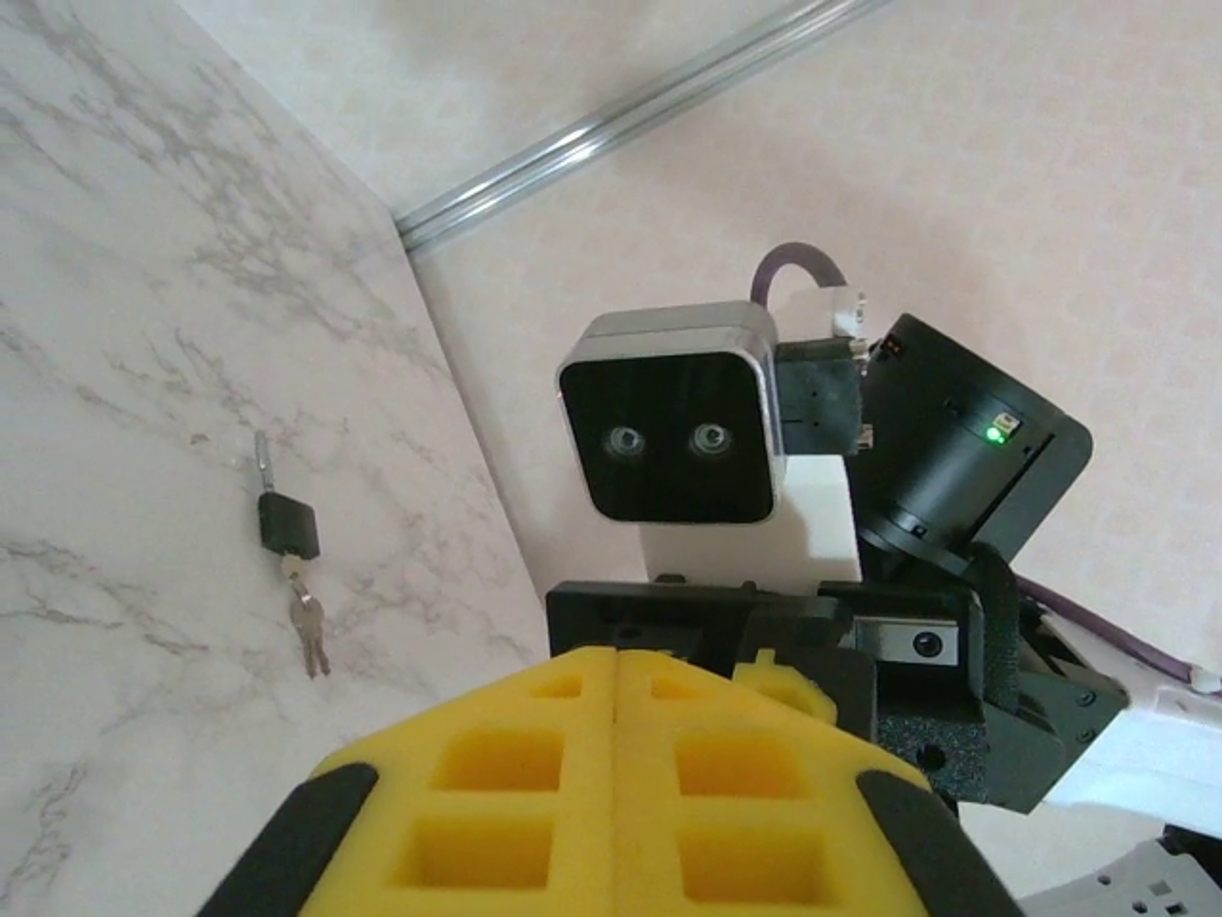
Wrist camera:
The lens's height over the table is 21.8cm.
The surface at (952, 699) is 24.0cm above the table.
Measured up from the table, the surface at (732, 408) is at 22.4cm.
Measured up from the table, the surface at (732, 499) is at 21.6cm.
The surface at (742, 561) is 21.2cm above the table.
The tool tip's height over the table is 19.3cm.
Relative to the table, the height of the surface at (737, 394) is 22.6cm.
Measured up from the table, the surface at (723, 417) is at 22.1cm.
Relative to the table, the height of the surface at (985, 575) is 27.4cm.
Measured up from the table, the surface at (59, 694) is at 0.0cm.
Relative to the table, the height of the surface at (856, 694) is 22.1cm.
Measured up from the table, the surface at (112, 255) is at 0.0cm.
